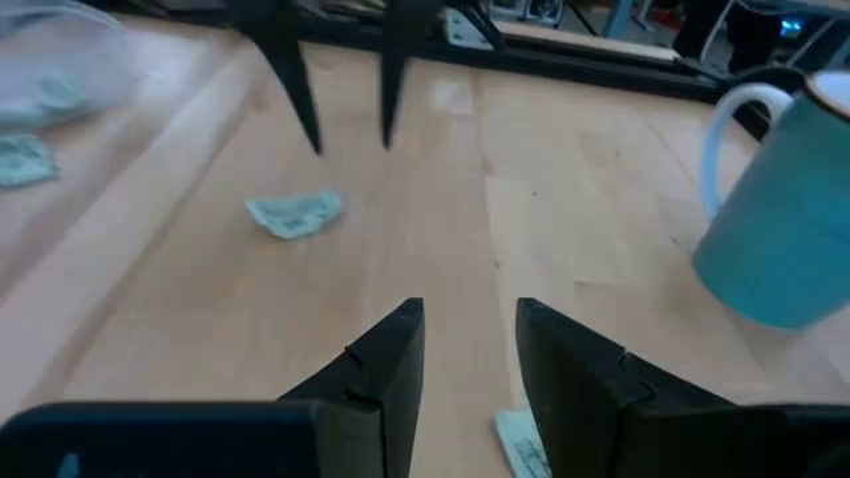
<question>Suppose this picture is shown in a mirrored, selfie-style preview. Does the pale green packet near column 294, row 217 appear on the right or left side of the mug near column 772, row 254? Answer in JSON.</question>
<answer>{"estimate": "right"}</answer>
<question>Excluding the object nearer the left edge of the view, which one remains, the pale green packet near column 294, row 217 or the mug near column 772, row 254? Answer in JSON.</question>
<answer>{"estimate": "the mug"}</answer>
